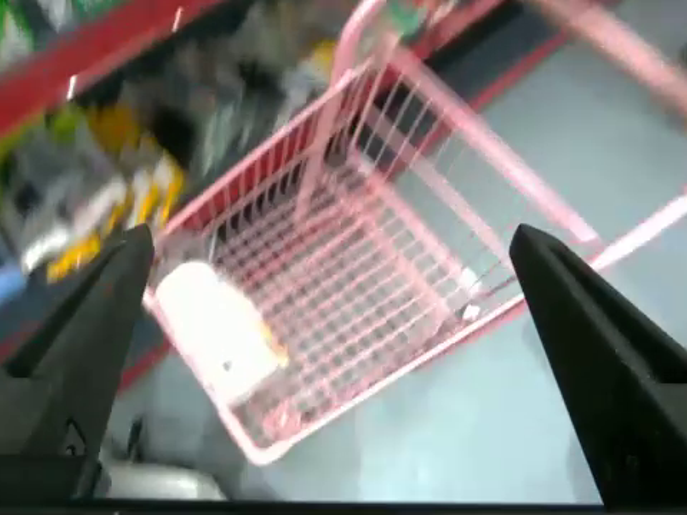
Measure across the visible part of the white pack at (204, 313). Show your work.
Actual size ≈ 16.9 cm
Edge pixels: (168, 273), (264, 380)
Size in the image = √((264 - 168)² + (380 - 273)²) = 144 px
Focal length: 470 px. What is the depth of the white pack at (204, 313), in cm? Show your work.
Distance from the camera = focal length × actual size / size in the image = 470 × 16.9 / 144 = 55.2 cm
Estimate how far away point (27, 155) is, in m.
0.83
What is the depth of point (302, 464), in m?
1.18
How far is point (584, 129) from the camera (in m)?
1.53
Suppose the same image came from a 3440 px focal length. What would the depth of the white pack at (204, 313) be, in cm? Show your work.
Distance from the camera = focal length × actual size / size in the image = 3440 × 16.9 / 144 = 403.7 cm
